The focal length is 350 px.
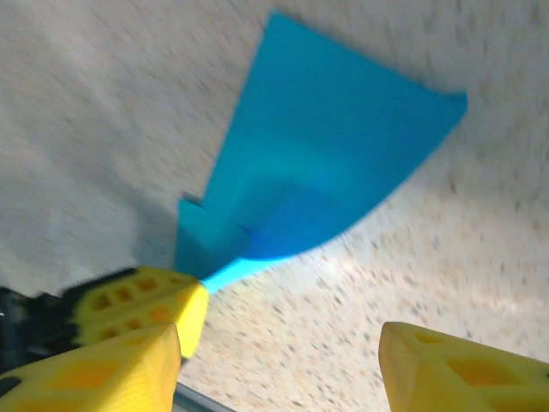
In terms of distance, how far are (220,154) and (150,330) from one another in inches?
4.67

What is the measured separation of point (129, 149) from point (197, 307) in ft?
0.366

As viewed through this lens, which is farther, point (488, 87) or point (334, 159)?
point (334, 159)

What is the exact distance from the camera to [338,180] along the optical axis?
0.514ft

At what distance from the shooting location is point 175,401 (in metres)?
0.269

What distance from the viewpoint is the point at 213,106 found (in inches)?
7.18

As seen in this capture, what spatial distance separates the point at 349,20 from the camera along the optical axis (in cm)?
13.9

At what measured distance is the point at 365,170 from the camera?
0.492 feet

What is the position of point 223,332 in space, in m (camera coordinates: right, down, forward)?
(-0.033, 0.081, 0.221)

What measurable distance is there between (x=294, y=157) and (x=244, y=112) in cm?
3.5

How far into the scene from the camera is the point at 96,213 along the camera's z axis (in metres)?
0.260

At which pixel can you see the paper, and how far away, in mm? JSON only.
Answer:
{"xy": [326, 155], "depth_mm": 157}

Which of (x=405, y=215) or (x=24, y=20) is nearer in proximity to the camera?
(x=405, y=215)

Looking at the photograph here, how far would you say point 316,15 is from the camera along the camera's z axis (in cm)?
14.5

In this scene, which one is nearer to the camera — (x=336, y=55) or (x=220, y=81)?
(x=336, y=55)

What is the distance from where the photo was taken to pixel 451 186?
13.5cm

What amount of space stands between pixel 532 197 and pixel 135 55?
0.208 metres

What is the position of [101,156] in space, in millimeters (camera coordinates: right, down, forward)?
(-120, -34, 240)
